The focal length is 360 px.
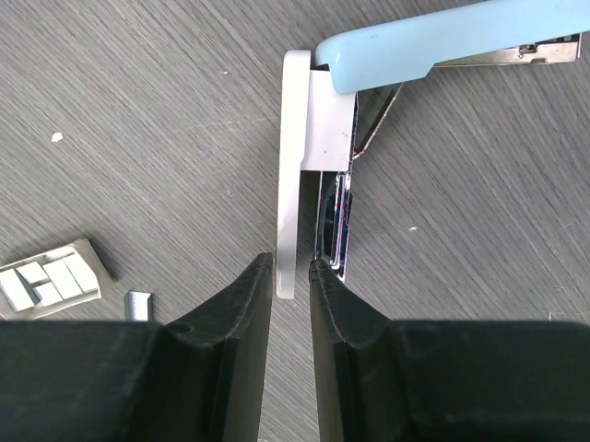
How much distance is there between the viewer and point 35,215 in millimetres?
179

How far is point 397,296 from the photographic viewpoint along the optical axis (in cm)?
19.2

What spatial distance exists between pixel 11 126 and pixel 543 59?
228 mm

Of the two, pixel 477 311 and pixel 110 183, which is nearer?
pixel 110 183

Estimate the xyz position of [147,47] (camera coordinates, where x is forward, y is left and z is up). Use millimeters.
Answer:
(152, 63, 74)

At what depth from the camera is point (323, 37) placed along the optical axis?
0.489 feet

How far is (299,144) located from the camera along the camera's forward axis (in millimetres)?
136

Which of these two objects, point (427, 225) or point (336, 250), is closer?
point (336, 250)

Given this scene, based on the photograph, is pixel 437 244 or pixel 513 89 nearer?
pixel 513 89

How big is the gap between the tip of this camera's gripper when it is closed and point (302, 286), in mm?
44

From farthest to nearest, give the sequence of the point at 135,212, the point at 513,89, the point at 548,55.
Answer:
the point at 135,212
the point at 513,89
the point at 548,55

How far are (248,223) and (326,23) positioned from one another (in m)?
0.095

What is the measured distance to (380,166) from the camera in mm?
168

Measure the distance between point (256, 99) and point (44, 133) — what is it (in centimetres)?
10.0

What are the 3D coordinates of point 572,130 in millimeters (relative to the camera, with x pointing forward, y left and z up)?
(160, -124, 41)

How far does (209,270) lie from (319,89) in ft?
0.352

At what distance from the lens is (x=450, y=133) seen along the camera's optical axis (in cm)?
16.2

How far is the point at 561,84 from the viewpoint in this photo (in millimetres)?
153

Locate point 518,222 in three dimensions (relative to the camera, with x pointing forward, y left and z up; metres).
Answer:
(0.176, -0.109, -0.001)

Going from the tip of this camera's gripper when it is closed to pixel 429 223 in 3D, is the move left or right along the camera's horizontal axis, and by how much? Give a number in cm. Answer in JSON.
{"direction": "right", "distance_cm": 6.8}

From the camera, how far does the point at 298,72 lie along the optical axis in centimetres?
12.7

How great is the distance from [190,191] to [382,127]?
0.310 feet

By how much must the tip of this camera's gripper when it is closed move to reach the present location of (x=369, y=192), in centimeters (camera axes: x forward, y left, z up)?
(2.3, -3.7, 3.1)

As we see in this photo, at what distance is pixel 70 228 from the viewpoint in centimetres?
18.1

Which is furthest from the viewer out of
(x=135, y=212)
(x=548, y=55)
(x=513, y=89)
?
(x=135, y=212)

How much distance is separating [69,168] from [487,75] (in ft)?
0.637

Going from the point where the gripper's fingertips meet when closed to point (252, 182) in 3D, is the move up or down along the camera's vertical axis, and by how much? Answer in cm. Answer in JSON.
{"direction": "up", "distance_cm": 3.6}
